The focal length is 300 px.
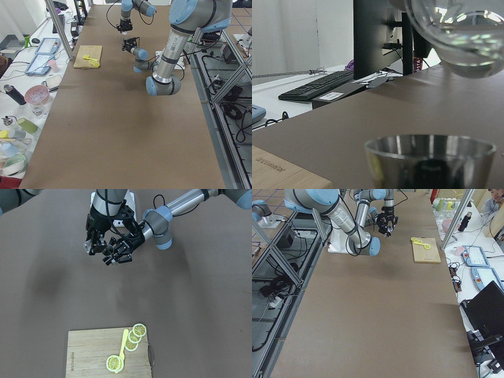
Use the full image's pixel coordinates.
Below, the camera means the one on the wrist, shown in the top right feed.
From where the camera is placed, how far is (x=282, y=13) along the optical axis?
2503 mm

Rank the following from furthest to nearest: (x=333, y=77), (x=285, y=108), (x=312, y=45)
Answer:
(x=312, y=45) → (x=333, y=77) → (x=285, y=108)

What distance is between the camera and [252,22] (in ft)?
8.707

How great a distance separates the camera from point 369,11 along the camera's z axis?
97.9 cm

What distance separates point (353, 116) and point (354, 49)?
27.2cm

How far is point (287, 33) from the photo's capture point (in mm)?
2538

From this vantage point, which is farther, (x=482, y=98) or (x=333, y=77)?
(x=333, y=77)

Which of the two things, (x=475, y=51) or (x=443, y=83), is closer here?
(x=475, y=51)

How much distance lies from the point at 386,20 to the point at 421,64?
355 mm

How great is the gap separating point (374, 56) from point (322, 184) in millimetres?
662

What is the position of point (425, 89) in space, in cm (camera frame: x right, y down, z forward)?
(15.7, -1.8, 96.9)

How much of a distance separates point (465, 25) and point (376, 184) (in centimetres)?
13.5

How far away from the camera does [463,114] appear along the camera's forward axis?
29.35 inches

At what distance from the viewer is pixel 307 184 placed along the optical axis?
0.455 meters

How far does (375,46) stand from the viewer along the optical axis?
1.056 metres

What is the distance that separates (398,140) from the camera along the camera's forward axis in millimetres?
169

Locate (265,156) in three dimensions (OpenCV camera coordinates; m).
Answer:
(-0.195, 0.108, 0.538)
